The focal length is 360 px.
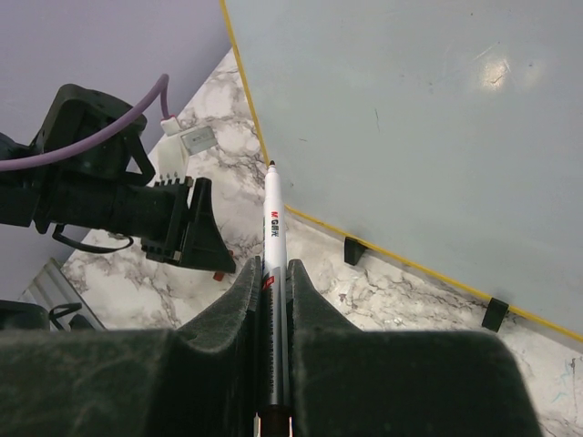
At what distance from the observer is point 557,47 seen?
0.166 m

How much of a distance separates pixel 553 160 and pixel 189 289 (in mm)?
420

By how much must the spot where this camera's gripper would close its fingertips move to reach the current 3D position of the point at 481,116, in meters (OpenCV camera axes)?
(0.117, -0.081, 0.060)

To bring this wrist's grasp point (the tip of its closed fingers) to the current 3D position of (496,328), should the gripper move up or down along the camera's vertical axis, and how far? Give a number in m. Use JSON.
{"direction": "down", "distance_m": 0.067}

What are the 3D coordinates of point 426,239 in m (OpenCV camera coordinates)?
(0.112, 0.016, 0.302)

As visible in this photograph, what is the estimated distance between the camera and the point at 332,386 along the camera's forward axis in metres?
0.031

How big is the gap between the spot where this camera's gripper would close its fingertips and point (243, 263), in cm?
31.5

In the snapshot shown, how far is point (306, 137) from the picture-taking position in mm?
335

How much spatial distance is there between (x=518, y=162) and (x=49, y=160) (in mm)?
339

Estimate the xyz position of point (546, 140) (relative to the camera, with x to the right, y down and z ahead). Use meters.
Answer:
(0.137, -0.044, 0.192)

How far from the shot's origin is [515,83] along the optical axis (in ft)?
0.611

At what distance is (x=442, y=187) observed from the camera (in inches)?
10.20

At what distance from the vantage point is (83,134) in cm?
29.7

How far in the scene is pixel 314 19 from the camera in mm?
252

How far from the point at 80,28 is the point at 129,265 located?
0.410 metres

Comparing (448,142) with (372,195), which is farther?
(372,195)

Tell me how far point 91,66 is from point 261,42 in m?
0.478

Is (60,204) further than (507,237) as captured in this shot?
Yes

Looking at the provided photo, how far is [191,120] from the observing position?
68.9cm

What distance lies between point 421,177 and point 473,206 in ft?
0.137

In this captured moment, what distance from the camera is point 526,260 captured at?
0.245m

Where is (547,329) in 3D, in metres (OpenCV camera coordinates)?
(0.201, 0.086, 0.280)

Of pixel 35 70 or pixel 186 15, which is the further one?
pixel 186 15

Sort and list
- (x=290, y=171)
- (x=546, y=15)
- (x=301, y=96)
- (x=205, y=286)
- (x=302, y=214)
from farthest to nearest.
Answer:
(x=205, y=286)
(x=302, y=214)
(x=290, y=171)
(x=301, y=96)
(x=546, y=15)

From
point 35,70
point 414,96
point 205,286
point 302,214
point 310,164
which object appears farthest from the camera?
point 35,70

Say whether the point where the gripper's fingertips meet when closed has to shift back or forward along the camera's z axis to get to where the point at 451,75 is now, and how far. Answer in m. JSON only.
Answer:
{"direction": "forward", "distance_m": 0.059}

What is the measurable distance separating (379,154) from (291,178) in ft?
0.431
